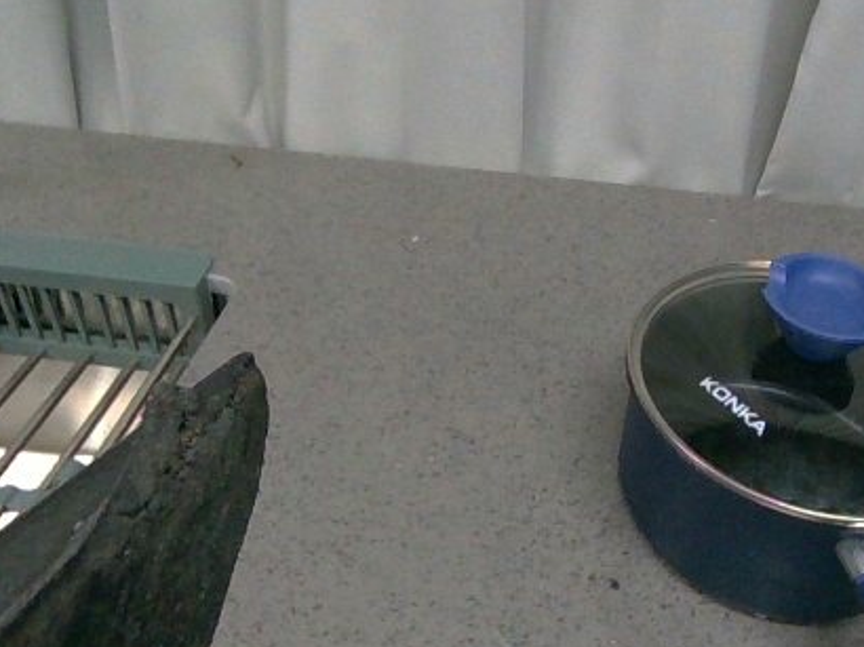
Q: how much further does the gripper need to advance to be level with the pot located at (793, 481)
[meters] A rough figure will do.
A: In the gripper's forward direction, the gap from the tips to the pot located at (793, 481) measures 0.17 m.
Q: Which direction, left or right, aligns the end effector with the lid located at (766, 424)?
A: The lid located at (766, 424) lies to the gripper's right.
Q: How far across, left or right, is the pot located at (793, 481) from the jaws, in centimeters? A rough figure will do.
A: The arm's lateral step to align the jaws with the pot located at (793, 481) is 10 cm right.
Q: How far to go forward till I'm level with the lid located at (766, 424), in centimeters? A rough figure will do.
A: Along where the gripper points, the separation between its tips and the lid located at (766, 424) is 20 cm.
